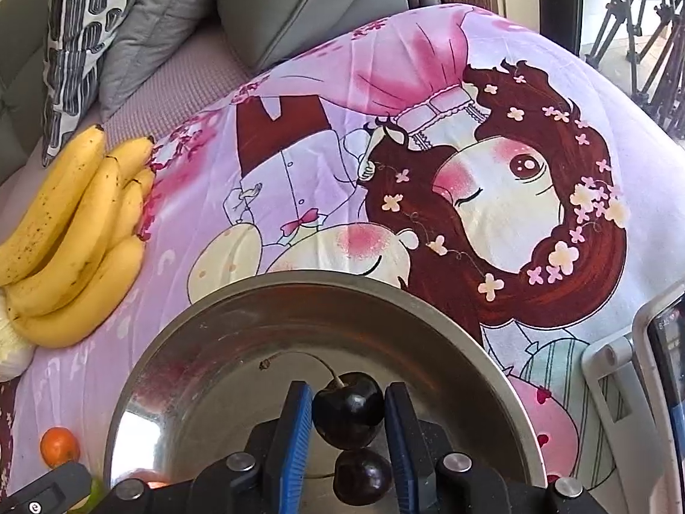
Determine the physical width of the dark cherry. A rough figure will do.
27 mm
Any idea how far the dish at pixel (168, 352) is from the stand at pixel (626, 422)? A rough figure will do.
241 mm
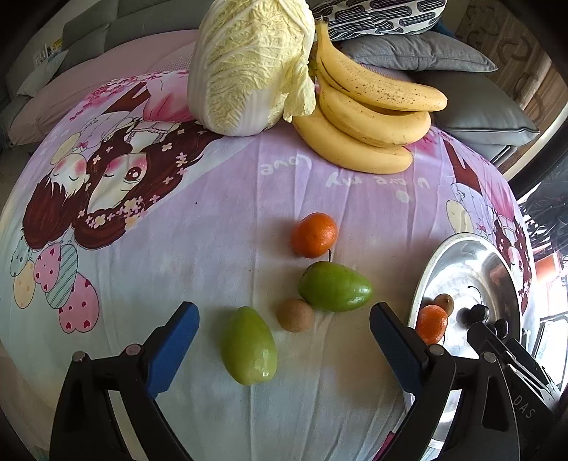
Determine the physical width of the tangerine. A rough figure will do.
30 mm
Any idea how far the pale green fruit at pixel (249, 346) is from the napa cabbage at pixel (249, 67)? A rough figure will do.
194 mm
